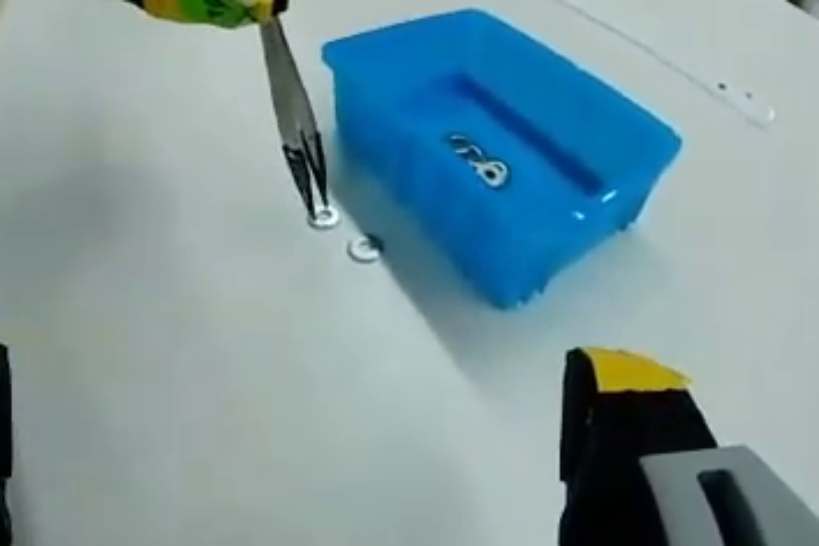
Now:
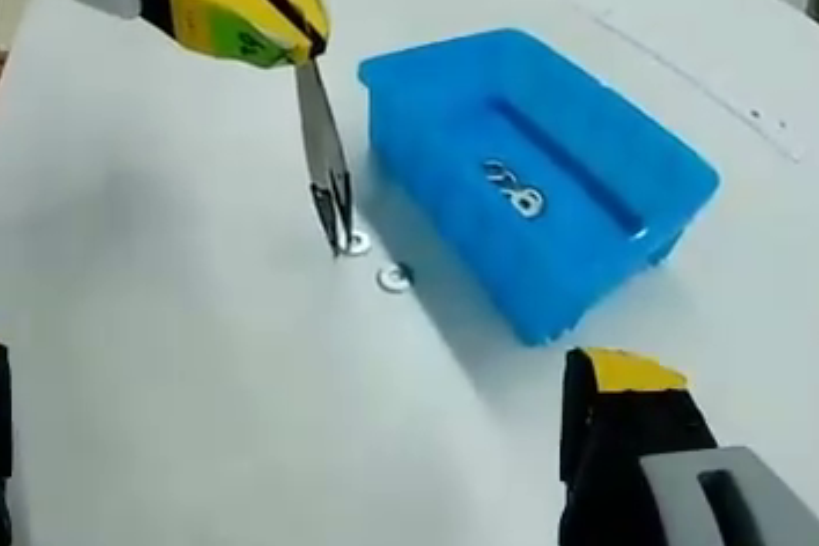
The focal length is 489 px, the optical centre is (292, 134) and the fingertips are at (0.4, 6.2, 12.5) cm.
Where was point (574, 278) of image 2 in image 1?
[542, 245]
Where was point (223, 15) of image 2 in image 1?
out of view
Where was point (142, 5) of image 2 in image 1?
out of view
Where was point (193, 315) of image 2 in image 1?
[175, 292]
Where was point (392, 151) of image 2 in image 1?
[357, 130]
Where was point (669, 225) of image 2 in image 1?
[634, 190]
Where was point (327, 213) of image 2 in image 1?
[301, 175]
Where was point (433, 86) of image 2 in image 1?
[397, 66]
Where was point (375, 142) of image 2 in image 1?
[341, 122]
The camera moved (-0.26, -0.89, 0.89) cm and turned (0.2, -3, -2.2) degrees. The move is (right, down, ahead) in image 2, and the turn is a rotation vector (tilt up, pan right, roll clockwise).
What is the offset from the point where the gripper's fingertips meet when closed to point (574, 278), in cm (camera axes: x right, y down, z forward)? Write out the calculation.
In image 1: (542, 245)
Lens distortion: too large to triangulate
Depth by eye ≈ 14.3 cm
Right of the camera ≈ 9.7 cm
Down from the camera ≈ 5.0 cm
Offset = (right, down, depth) - fingertips = (9.7, 5.0, 14.3) - (0.4, 6.2, 12.5) = (9.3, -1.2, 1.8) cm
Would closing now pinch that exact spot? no
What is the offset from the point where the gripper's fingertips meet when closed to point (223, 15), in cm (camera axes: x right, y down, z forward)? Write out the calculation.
In image 1: out of view, so can't triangulate
Depth by eye ≈ 15.2 cm
Right of the camera = (x - centre x) × depth / focal length = (223 - 292) × 15.2 / 489 = -2.1 cm
Down from the camera = (y - centre y) × depth / focal length = (15 - 134) × 15.2 / 489 = -3.7 cm
Offset = (right, down, depth) - fingertips = (-2.1, -3.7, 15.2) - (0.4, 6.2, 12.5) = (-2.5, -9.9, 2.7) cm
Would closing now pinch that exact spot? no
